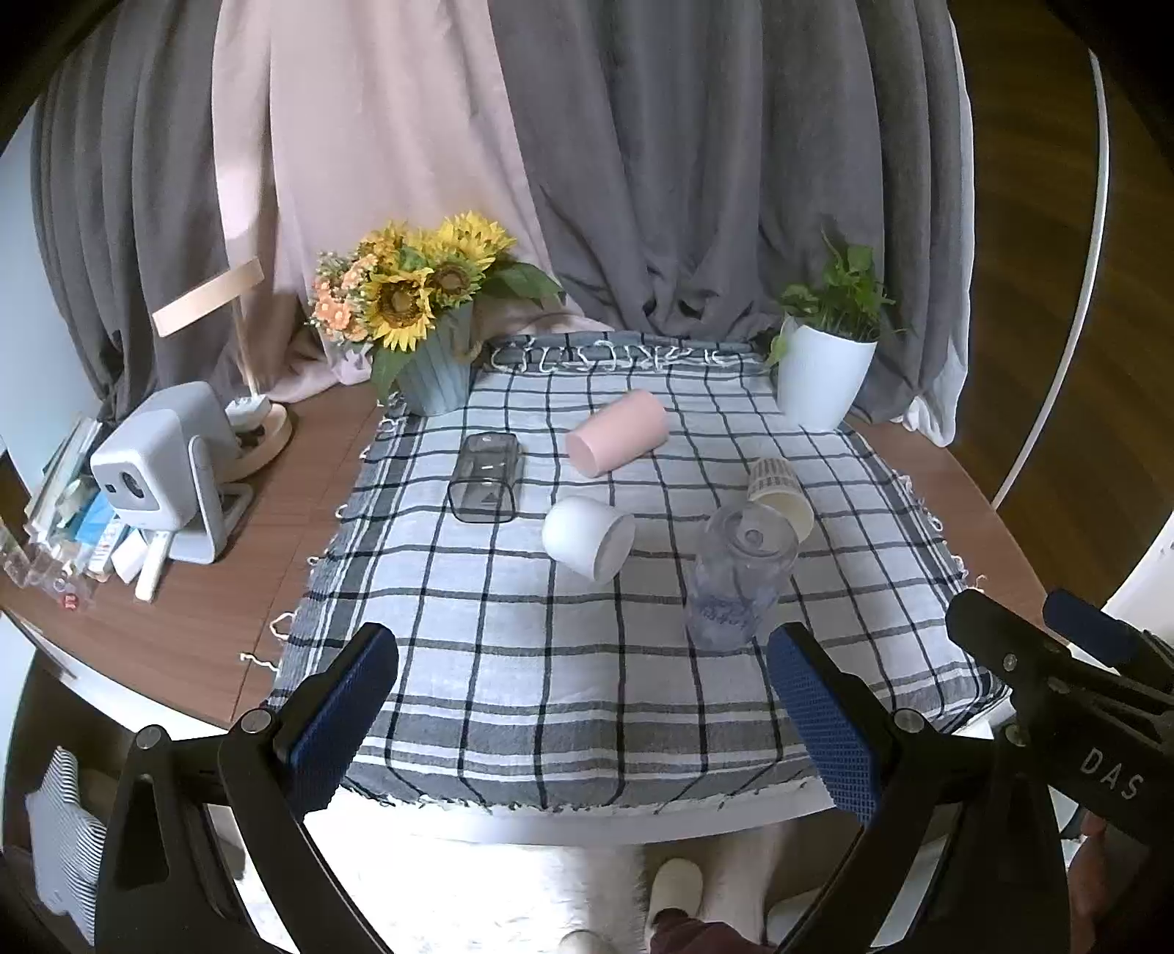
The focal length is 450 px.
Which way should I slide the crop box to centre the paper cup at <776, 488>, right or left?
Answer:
right
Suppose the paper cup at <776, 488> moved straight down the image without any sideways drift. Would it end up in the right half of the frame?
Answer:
yes
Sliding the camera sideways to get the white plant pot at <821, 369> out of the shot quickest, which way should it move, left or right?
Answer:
left
